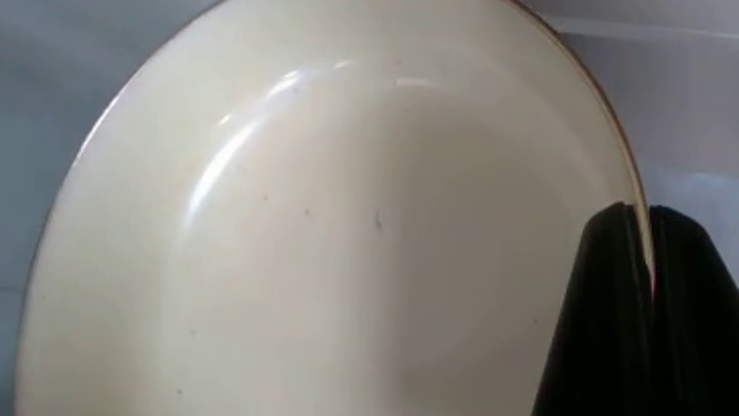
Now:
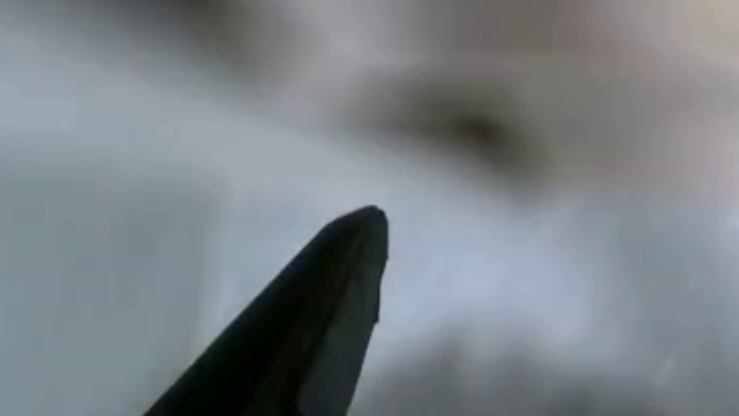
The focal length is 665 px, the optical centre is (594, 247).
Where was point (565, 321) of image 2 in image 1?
hidden
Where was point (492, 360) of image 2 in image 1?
hidden
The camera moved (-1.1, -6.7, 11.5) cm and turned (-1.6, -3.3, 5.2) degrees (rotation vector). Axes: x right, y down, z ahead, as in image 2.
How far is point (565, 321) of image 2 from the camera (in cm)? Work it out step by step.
Match in image 1: hidden, so can't triangulate
Depth by eye ≈ 64.9 cm
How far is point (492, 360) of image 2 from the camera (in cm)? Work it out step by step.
Match in image 1: hidden, so can't triangulate
Depth by eye ≈ 66.7 cm
